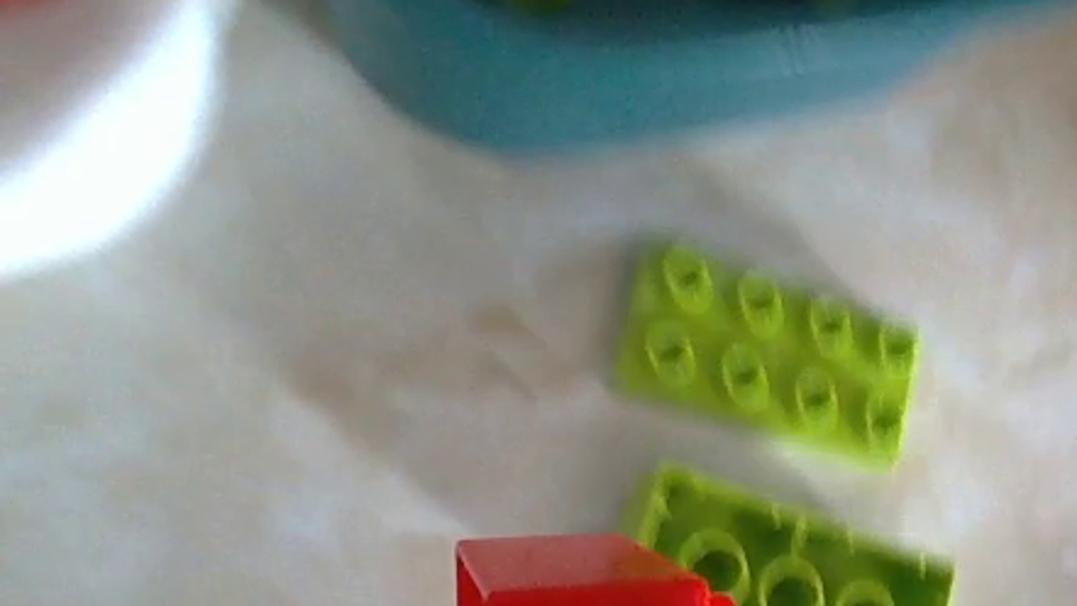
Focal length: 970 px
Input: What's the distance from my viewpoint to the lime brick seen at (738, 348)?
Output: It's 20 centimetres away.
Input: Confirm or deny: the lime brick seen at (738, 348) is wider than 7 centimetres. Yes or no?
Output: No.
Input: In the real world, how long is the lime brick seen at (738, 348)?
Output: 6 centimetres or so.
